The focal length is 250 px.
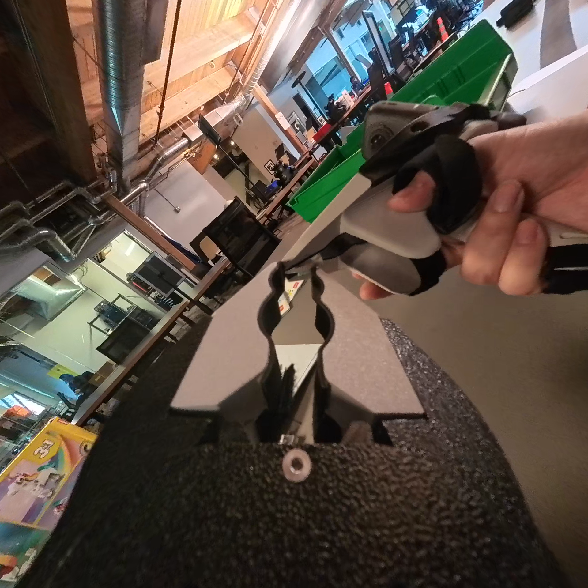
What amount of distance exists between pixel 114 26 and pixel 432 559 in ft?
11.576

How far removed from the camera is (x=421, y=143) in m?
0.129

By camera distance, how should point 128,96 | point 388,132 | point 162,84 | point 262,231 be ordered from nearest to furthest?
1. point 388,132
2. point 262,231
3. point 128,96
4. point 162,84

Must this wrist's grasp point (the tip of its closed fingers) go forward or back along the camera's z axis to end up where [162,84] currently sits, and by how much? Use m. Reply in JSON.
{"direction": "forward", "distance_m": 3.885}

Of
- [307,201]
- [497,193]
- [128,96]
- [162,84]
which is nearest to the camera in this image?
[497,193]

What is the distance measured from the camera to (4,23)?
6.761 ft

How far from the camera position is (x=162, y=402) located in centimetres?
6.5

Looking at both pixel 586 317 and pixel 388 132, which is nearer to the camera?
pixel 586 317

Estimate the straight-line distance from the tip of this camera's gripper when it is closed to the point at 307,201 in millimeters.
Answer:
314

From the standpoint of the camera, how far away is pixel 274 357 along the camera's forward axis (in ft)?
0.256

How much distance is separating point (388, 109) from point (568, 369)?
20.8 cm

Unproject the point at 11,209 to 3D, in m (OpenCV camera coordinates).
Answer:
(-3.834, -1.153, 3.348)

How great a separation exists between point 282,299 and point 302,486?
1.245 feet

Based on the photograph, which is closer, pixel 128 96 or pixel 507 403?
pixel 507 403

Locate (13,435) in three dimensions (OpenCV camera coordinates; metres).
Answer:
(-4.717, 2.373, 4.151)

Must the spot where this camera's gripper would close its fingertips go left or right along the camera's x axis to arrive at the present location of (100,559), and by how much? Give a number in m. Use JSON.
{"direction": "left", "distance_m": 0.030}

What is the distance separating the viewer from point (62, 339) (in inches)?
195.09

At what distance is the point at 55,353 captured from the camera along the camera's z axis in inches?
192.28

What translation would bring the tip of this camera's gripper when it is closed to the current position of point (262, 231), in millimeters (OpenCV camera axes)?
(-288, -564, 2131)

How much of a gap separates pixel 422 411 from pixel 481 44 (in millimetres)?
486

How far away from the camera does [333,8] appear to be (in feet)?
15.315

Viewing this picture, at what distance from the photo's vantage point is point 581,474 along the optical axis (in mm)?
95

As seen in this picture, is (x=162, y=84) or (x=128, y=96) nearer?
(x=128, y=96)

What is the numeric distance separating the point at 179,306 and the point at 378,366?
97.64 inches

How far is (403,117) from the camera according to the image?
0.622 feet

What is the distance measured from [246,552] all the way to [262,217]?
285.7cm

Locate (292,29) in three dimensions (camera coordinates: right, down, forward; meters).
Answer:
(-0.040, -5.322, 4.959)
